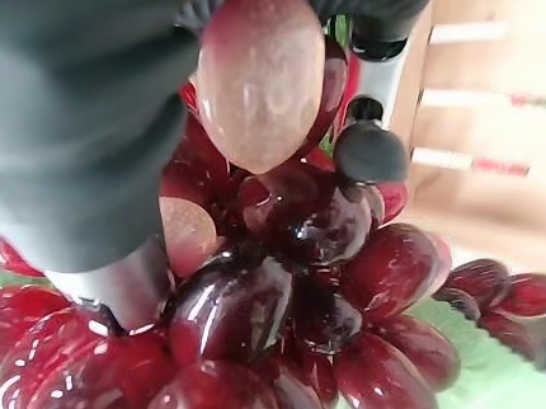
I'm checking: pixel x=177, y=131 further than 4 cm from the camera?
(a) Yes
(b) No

a

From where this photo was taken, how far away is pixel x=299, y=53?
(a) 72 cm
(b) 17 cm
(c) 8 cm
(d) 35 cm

c

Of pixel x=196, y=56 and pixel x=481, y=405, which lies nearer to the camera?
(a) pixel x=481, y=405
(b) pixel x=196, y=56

b

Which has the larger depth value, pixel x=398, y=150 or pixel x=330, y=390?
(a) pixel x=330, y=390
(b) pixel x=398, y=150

b

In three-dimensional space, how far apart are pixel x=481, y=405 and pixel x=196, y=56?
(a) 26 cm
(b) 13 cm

b

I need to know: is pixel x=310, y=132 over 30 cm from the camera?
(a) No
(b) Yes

a

